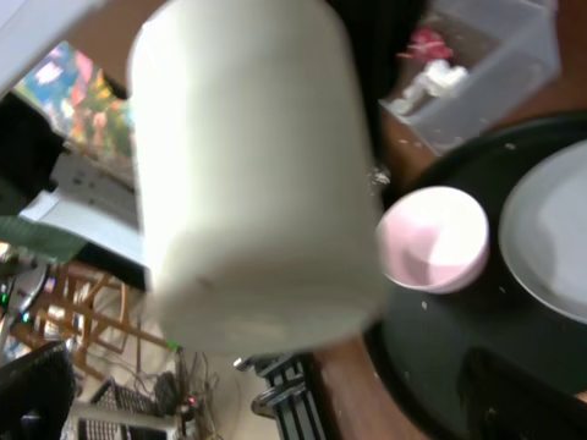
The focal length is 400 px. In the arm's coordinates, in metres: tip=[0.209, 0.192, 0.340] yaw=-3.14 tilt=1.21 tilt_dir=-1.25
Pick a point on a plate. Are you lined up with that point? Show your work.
Plate: at (577, 221)
Spot straight below the gripper: below the picture
Gap right in the picture ≈ 0.100 m
Gap up in the picture ≈ 0.199 m
Picture right, in the arm's axes = (cos(yaw), sin(yaw)) = (cos(-3.14), sin(-3.14)) = (-1.000, -0.002)
Picture up, in the arm's axes = (-sin(yaw), cos(yaw)) = (0.002, -1.000)
Move = gap right × picture right + gap up × picture up = 0.100 × (-1.000, -0.002) + 0.199 × (0.002, -1.000) = (-0.100, -0.199) m
Target = tip + move = (0.209, 0.192) + (-0.100, -0.199) = (0.109, -0.007) m
Length of the move = √((-0.100)² + (-0.199)²) = 0.223 m
Lined up (within 0.02 m)? 0.223 ≥ 0.02, so no
